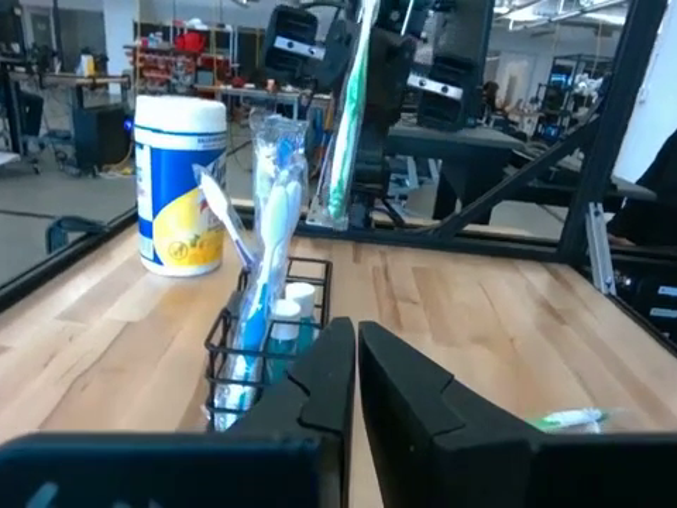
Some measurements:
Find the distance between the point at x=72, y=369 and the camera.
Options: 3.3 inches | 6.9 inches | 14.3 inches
14.3 inches
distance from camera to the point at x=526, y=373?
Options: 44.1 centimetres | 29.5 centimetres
44.1 centimetres
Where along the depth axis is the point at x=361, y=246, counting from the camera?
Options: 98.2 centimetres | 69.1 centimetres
69.1 centimetres
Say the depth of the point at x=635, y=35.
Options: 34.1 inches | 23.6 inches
23.6 inches
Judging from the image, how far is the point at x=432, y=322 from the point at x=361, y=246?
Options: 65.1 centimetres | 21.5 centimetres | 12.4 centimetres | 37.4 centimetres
21.5 centimetres
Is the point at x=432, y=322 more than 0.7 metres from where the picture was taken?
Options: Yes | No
No
